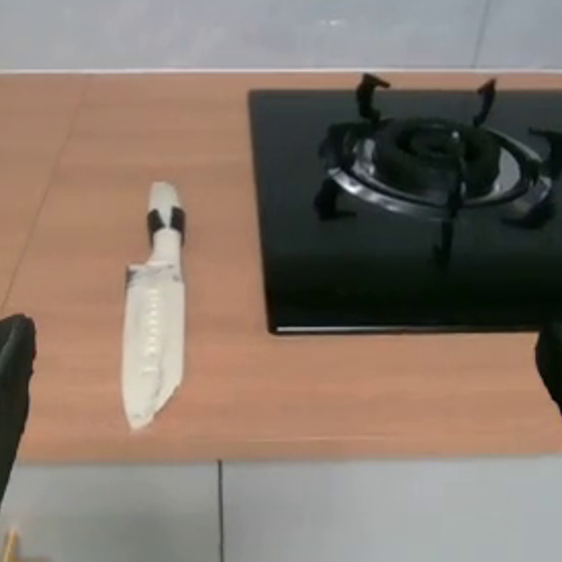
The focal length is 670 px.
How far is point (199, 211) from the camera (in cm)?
58.7
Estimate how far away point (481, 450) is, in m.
0.441
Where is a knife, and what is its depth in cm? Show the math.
Pixel: (150, 315)
Edges: (125, 306), (184, 306)
Apparent size = 184 − 125 = 59 px
Real size ≈ 4.3 cm
Distance = focal length × real size ÷ apparent size = 670 × 4.3 ÷ 59 = 48.8 cm
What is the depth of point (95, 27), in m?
0.834
